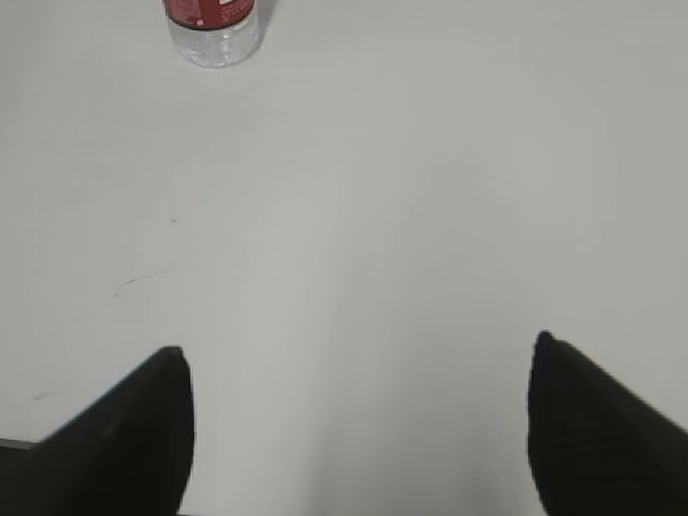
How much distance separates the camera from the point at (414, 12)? 49.6 cm
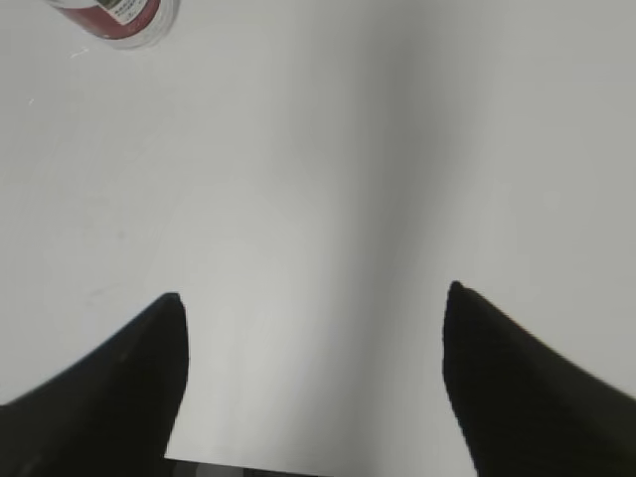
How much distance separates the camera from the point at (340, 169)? 36.9 cm
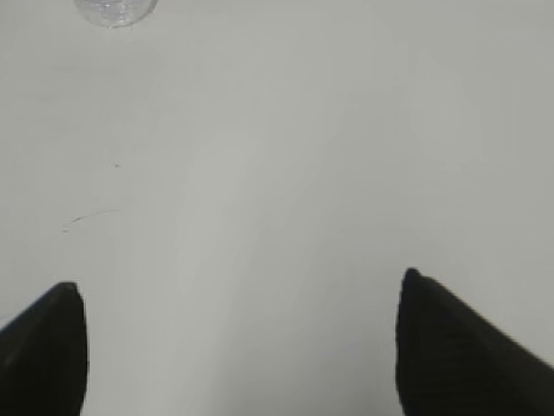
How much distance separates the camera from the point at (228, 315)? 32.2 cm
